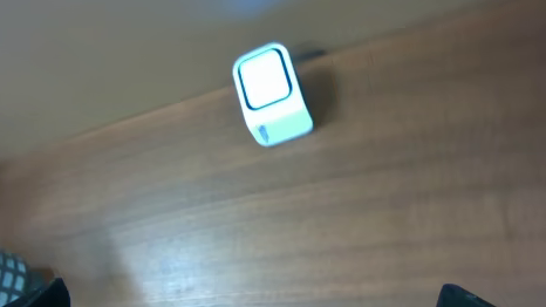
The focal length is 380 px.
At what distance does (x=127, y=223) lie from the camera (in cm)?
62.9

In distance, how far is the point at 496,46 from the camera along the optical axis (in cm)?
52.9

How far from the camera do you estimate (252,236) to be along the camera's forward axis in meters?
0.526

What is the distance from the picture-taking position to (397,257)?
44.2cm

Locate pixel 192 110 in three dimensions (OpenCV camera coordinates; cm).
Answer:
(-15.0, -8.0, 70.5)

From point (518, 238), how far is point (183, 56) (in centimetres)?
53.2

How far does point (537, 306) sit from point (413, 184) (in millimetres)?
172

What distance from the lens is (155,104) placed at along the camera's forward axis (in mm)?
742

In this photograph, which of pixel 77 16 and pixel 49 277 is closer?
pixel 77 16

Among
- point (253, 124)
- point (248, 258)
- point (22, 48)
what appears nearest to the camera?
point (248, 258)

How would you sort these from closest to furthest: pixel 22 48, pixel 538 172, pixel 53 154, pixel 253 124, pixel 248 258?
pixel 538 172 → pixel 248 258 → pixel 253 124 → pixel 22 48 → pixel 53 154

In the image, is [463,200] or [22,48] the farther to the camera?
[22,48]

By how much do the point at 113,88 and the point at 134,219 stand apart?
25.3 cm

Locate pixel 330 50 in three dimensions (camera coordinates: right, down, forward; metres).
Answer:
(0.095, -0.170, 0.641)

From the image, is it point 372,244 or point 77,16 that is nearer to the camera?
point 372,244

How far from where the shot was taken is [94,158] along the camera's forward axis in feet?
2.472

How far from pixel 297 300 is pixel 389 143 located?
9.33 inches

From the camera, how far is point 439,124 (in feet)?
1.651

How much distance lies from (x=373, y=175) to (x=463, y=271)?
0.153m

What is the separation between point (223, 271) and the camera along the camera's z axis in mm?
516

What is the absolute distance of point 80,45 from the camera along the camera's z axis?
0.606m

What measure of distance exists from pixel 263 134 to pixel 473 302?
49.0 cm

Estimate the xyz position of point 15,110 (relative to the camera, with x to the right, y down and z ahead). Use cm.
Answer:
(-52.3, -8.7, 74.1)
